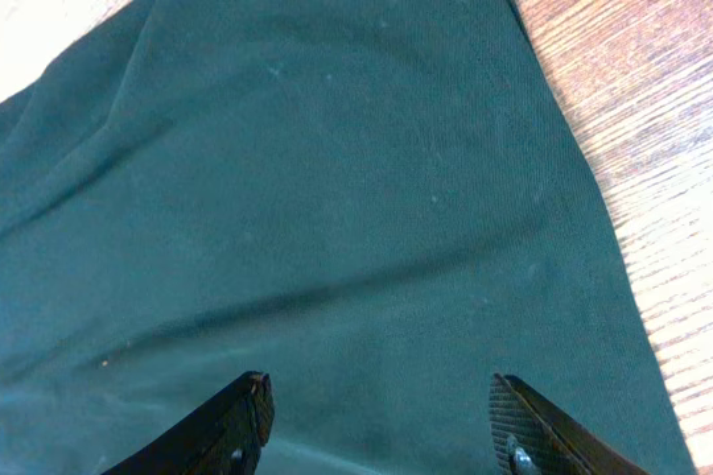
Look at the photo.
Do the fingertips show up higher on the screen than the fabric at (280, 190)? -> no
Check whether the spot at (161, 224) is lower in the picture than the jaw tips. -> no
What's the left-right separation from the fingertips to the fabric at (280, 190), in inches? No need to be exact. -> 2 left
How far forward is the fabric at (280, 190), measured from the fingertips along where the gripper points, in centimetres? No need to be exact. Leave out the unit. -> 14
